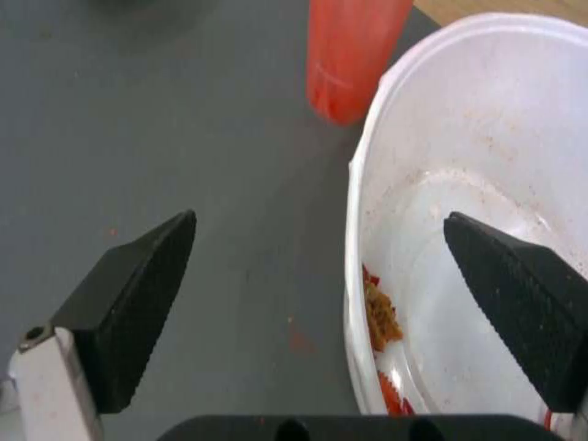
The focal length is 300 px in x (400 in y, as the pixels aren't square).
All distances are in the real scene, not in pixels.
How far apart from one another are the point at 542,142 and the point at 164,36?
297 mm

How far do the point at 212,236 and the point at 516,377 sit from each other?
0.693ft

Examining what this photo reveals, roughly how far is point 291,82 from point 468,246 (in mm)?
187

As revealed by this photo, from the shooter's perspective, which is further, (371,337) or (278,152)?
(278,152)

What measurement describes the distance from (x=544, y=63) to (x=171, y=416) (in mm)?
262

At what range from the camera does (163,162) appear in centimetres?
21.5

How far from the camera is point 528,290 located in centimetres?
8.0

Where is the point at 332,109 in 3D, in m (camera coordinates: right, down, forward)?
(0.029, -0.063, 0.232)

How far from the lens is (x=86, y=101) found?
0.740ft

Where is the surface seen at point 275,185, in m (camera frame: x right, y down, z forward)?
(-0.014, -0.017, 0.219)

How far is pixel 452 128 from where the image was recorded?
0.671 feet

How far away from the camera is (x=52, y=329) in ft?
0.219

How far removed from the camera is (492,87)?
18.3 cm

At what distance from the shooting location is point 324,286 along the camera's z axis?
0.647 ft

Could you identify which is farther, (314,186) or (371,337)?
(314,186)

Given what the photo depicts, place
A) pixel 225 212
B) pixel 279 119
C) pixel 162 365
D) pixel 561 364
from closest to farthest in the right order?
pixel 561 364 → pixel 162 365 → pixel 225 212 → pixel 279 119

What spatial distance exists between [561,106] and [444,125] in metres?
0.067

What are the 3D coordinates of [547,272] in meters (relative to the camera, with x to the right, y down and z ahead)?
(0.068, 0.011, 0.079)

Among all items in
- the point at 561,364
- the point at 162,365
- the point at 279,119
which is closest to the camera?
the point at 561,364

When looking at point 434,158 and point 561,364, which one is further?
point 434,158

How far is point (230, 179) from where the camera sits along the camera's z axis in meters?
0.216

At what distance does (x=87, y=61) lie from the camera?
238 mm

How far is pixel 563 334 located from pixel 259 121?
20.5 centimetres
